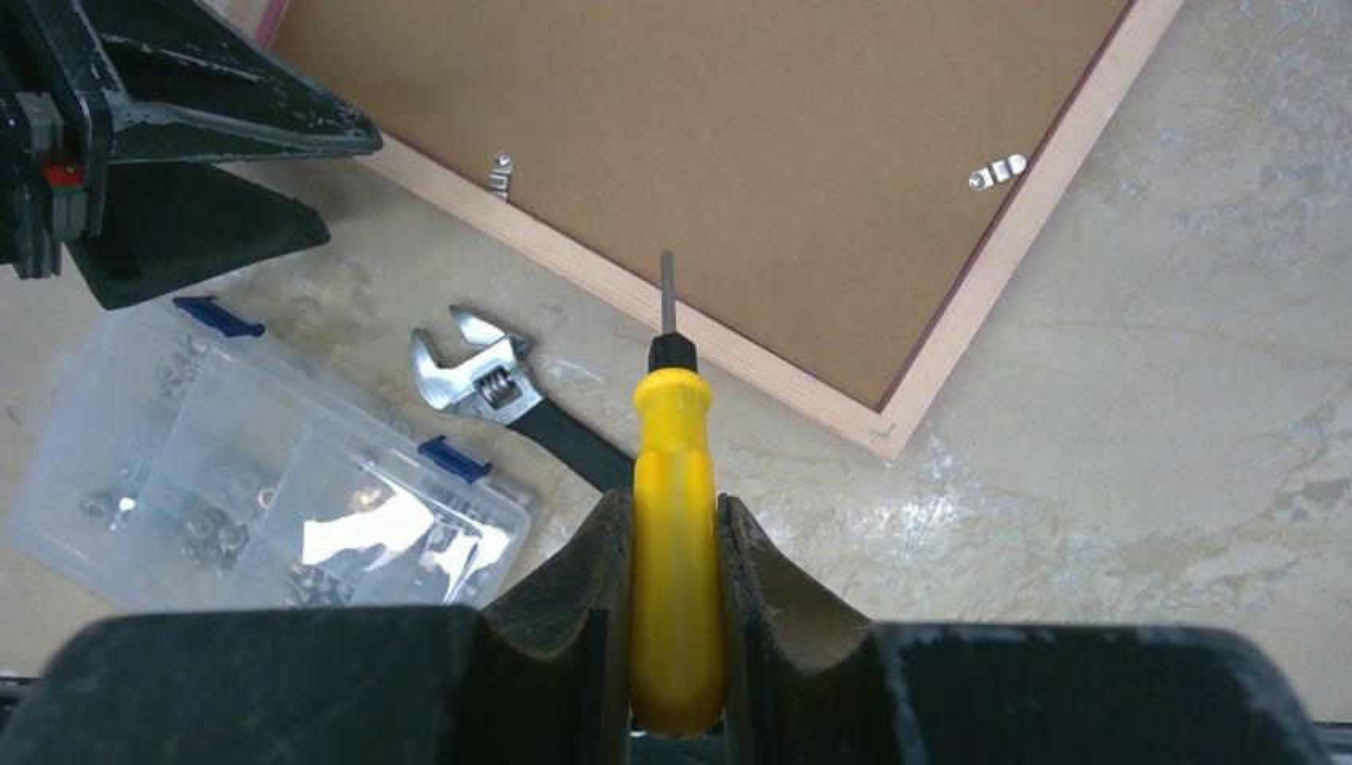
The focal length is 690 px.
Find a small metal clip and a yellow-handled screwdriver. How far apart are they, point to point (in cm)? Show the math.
Small metal clip: at (1011, 166), depth ≈ 27.9 cm
Yellow-handled screwdriver: at (678, 670), depth ≈ 10.4 cm
Gap in the image plane ≈ 18.8 cm
Depth gap = 27.9 − 10.4 = 17.5 cm
Straight-line distance = √(gap in the image plane² + depth gap²) = √(18.8² + 17.5²) = 25.7 cm
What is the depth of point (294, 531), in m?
0.302
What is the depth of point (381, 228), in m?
0.313
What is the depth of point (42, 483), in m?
0.306
